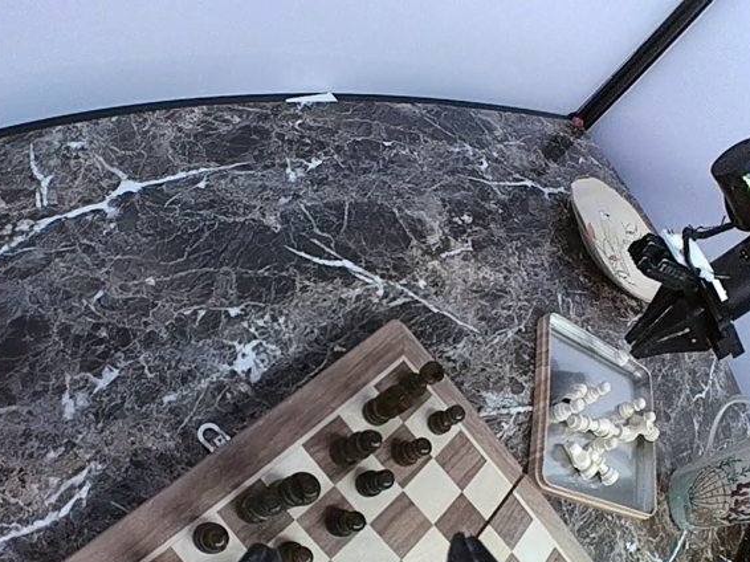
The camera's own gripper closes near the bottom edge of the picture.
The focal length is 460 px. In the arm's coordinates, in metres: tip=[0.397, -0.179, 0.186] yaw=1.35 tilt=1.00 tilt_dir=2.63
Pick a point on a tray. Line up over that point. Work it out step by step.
Tray: pixel (574, 357)
Going straight down, the gripper lands at: (244, 554)
Gap right in the image ≈ 0.297 m
Gap up in the image ≈ 0.169 m
Image right, in the arm's axes = (cos(yaw), sin(yaw)) = (cos(1.35), sin(1.35)) = (0.219, 0.976)
Image up, in the arm's axes = (-sin(yaw), cos(yaw)) = (-0.976, 0.219)
Move = gap right × image right + gap up × image up = 0.297 × (0.219, 0.976) + 0.169 × (-0.976, 0.219) = (-0.100, 0.327) m
Goal = tip + move = (0.397, -0.179) + (-0.100, 0.327) = (0.297, 0.148) m
Length of the move = √((-0.100)² + 0.327²) = 0.342 m
Lined up already (within 0.02 m)? 0.342 ≥ 0.02, so no
